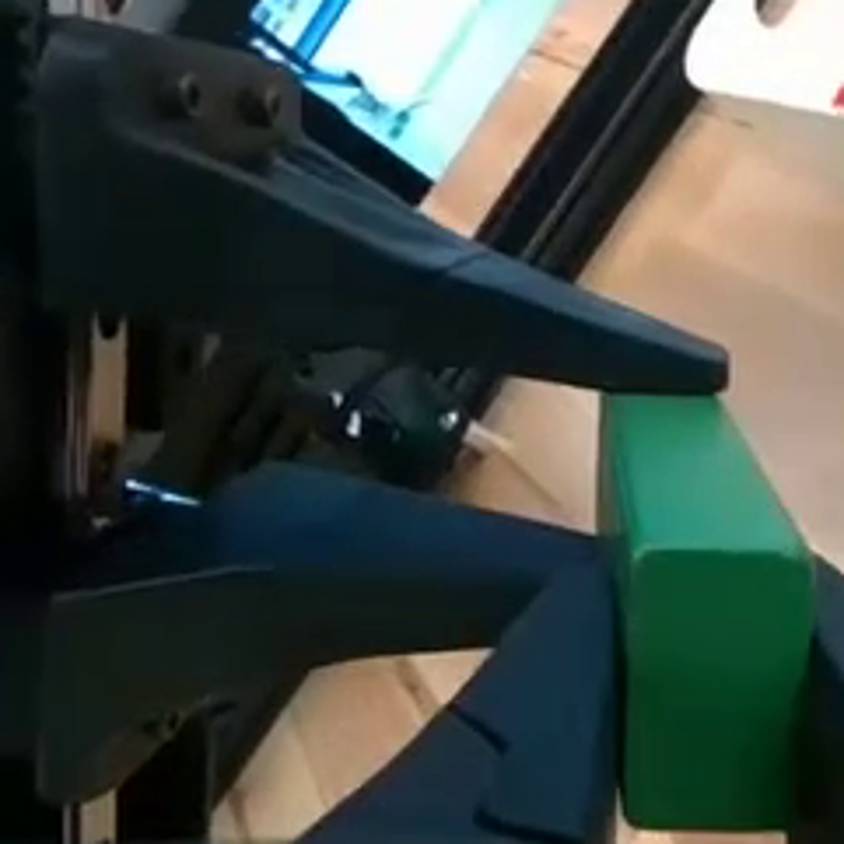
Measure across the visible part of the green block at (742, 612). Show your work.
Actual size ~ 1.4 cm
Edges: (625, 612), (810, 612)
Size in pixels = 810 - 625 = 185 px
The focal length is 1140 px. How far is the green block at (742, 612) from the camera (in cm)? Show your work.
Depth = focal length * actual size / size in pixels = 1140 * 1.4 / 185 = 8.6 cm
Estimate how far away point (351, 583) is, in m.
0.146
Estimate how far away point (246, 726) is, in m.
0.571
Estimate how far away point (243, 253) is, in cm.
13.3
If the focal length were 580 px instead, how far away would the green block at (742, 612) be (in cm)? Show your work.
Depth = focal length * actual size / size in pixels = 580 * 1.4 / 185 = 4.4 cm
